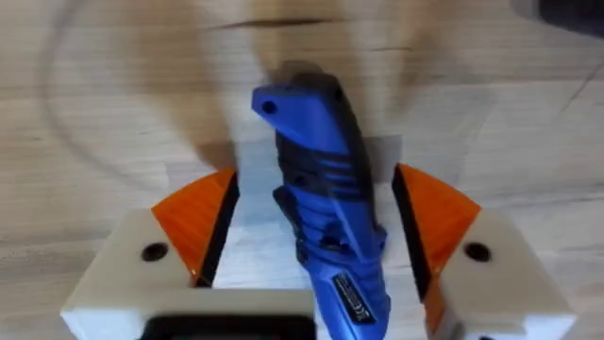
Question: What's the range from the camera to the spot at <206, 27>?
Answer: 17.4 cm

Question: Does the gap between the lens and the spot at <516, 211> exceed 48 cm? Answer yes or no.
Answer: no

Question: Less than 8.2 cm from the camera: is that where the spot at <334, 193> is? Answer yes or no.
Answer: no

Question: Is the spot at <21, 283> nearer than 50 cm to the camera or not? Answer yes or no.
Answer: yes

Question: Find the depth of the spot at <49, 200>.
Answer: 19.9 cm

